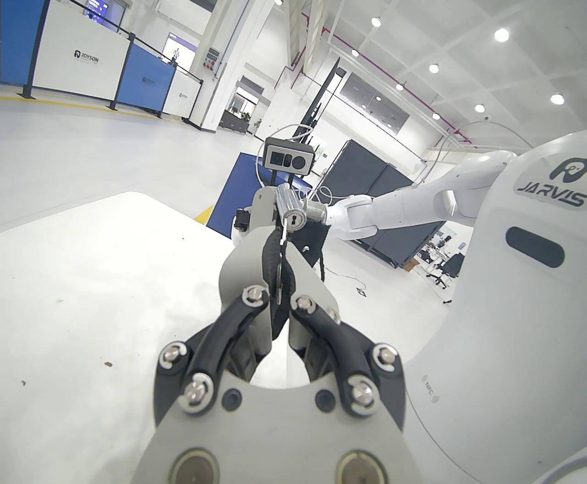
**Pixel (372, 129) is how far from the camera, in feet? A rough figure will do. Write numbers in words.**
twenty feet

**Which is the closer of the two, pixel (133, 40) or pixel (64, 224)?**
pixel (64, 224)

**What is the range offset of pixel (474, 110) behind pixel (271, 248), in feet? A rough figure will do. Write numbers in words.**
fifteen feet

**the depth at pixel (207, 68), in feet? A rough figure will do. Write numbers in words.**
fifteen feet

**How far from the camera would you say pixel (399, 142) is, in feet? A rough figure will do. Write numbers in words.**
twenty feet

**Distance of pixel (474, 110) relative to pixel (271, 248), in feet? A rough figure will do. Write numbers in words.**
twenty-three feet

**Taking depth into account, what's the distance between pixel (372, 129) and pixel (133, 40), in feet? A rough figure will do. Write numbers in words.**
nineteen feet

